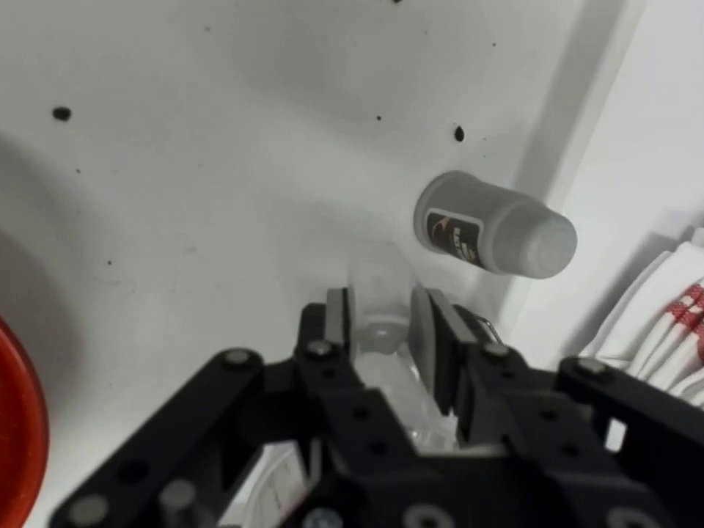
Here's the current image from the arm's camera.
**Question:** How far should the jaws open to grab the grey shaker, in mm?
**Answer:** Close to 38 millimeters.

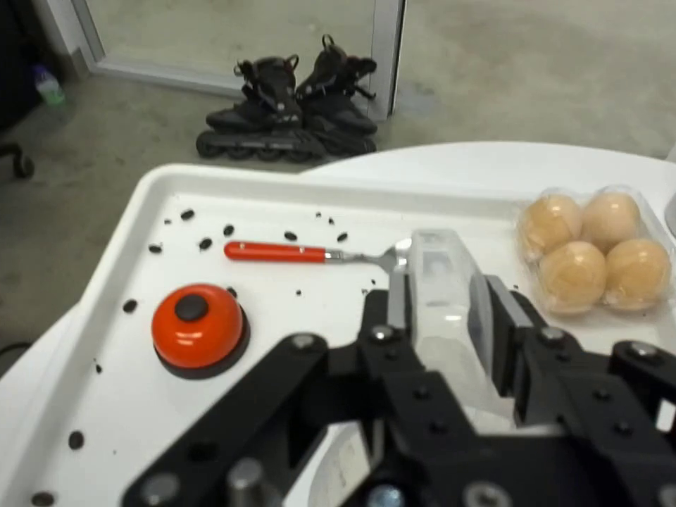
**Question:** How far should the jaws open to grab the orange-red timer, in mm?
**Answer:** Close to 62 millimeters.

